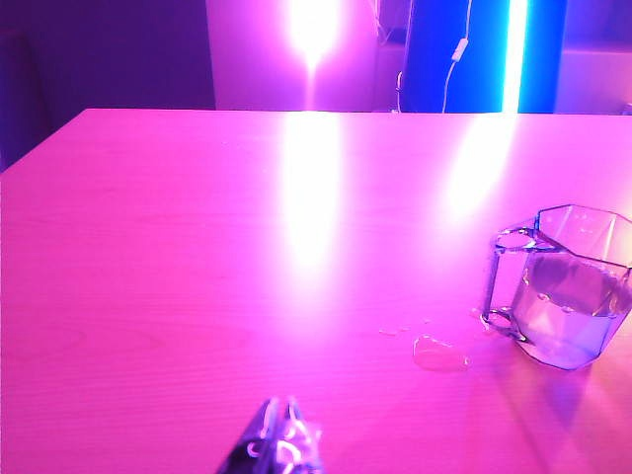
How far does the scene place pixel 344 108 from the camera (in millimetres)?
1442

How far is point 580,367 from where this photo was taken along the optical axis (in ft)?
1.100

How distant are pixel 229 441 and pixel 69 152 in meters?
0.550

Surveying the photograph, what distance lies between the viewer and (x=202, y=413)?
0.295 meters

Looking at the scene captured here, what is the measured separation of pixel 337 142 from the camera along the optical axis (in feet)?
2.398

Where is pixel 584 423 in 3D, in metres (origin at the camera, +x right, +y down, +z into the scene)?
(0.173, 0.123, 0.299)

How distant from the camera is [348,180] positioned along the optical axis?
1.996 ft

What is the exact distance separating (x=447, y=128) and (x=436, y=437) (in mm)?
627

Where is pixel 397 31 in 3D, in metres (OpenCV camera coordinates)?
(0.223, -0.633, 1.374)

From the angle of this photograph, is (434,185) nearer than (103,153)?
Yes

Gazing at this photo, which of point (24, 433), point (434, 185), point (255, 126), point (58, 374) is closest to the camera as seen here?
point (24, 433)

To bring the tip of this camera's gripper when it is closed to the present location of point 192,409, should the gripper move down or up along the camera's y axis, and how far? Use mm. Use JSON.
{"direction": "down", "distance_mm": 75}

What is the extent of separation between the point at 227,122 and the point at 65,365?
553 millimetres

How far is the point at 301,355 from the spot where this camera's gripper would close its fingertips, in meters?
0.250

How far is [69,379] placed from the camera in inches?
12.39

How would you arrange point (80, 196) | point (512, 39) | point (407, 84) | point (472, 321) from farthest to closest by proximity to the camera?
1. point (407, 84)
2. point (512, 39)
3. point (80, 196)
4. point (472, 321)

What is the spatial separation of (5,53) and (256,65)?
0.924 metres

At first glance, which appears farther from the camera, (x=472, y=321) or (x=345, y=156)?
(x=345, y=156)

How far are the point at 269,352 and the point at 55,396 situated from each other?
14.5cm

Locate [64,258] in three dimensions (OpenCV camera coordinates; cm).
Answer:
(-25.1, 1.9, 43.6)

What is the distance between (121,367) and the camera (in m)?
0.326

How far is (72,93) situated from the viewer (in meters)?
1.782

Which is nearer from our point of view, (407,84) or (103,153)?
(103,153)

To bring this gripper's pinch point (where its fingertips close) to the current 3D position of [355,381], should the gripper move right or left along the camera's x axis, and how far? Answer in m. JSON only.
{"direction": "right", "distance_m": 0.032}

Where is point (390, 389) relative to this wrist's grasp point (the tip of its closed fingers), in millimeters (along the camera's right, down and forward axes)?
(56, 69, 222)

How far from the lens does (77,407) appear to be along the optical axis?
0.296 meters

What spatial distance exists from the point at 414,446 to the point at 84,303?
288 mm
